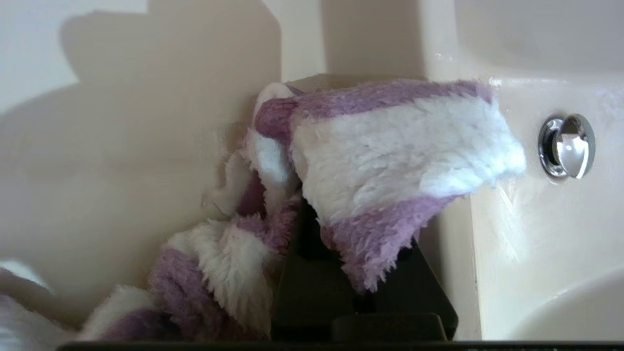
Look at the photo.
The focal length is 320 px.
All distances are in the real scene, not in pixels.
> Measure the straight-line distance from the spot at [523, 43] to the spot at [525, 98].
0.067 m
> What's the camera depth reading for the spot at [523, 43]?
0.248 m
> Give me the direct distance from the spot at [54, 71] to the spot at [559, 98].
0.396 m
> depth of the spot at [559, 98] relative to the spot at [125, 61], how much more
0.182 m
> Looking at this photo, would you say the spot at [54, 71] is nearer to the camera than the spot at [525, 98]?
yes
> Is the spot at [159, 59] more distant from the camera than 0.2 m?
no
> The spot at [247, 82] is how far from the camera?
0.149 m
